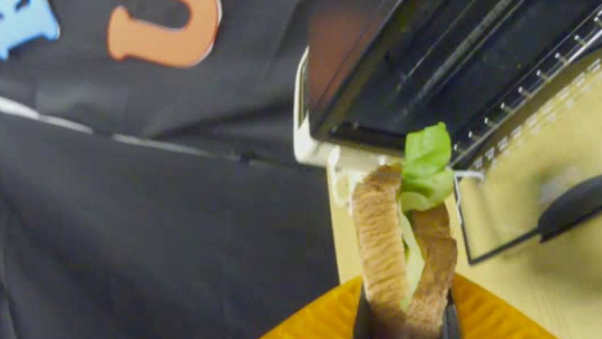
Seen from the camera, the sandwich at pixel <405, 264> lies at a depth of 12.0 centimetres.
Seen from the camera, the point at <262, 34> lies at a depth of 76.0 centimetres.
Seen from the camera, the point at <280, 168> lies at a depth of 115.5 centimetres.
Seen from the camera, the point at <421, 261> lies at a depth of 12.0 centimetres.
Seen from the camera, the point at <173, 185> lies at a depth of 105.1 centimetres.
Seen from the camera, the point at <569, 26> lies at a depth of 23.1 centimetres.
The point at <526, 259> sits 30.4 centimetres from the camera.
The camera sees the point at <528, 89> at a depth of 28.3 centimetres.
